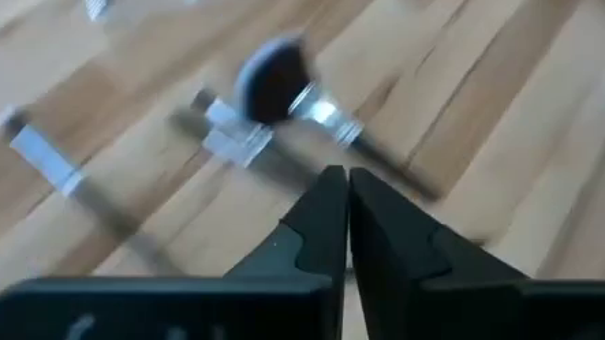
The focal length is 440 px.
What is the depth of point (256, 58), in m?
0.285
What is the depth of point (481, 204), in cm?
31.6
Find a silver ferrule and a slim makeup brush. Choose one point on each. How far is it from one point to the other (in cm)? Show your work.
Silver ferrule: pixel (314, 108), depth ≈ 29.0 cm
Slim makeup brush: pixel (280, 96), depth ≈ 28.4 cm
Gap across the image ≈ 2.3 cm
Depth gap = 29.0 - 28.4 = 0.6 cm
Total distance = sqrt(gap across the image^2 + depth gap^2) = sqrt(2.3^2 + 0.6^2) = 2.4 cm
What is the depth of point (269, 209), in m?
0.265
